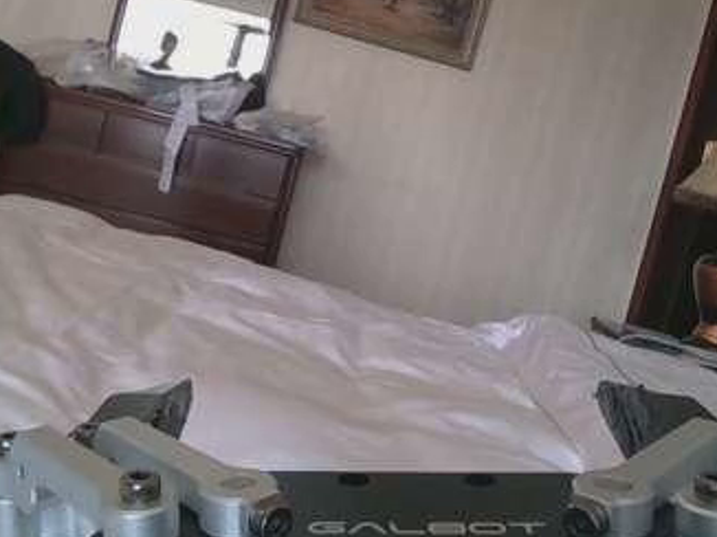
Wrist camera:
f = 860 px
What distance separates point (144, 258) from the camera in centimeters?
about 158cm

What distance separates point (58, 192) from the camera in centimeters?
about 331cm

What distance separates point (621, 102) from the camera in centimeters?
about 382cm

What distance separates point (315, 49) from the camera in centimeters?
about 374cm

What distance separates point (465, 282) from the camera in centimeters?
about 391cm

What distance separates point (647, 97) from the camera in centimeters?
about 382cm

Report the depth value at point (183, 298). [centimeters]
about 137cm

